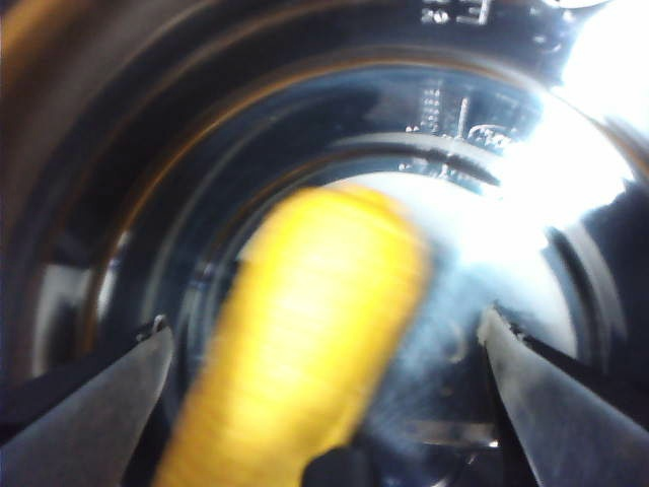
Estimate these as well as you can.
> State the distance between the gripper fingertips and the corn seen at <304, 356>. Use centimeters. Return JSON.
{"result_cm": 2.1}
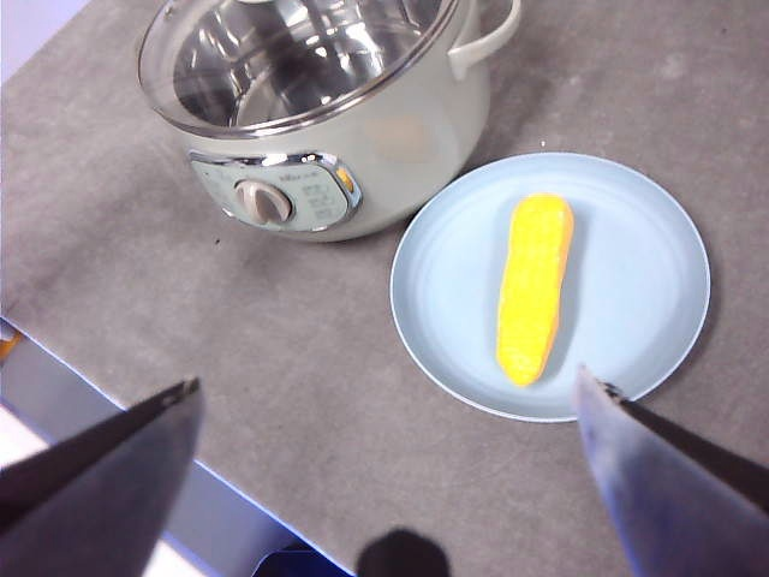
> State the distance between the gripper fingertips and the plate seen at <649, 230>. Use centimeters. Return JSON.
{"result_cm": 29.6}
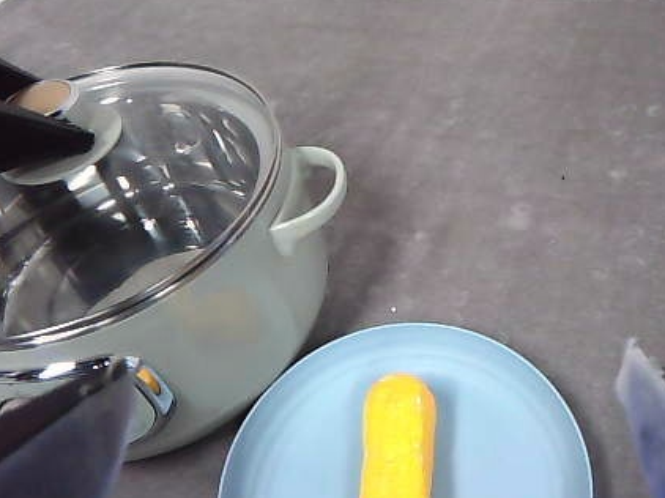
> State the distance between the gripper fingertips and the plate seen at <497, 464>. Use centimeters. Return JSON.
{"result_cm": 29.0}
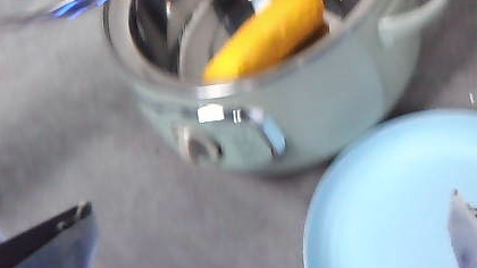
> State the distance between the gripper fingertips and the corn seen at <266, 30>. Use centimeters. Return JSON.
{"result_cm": 29.9}
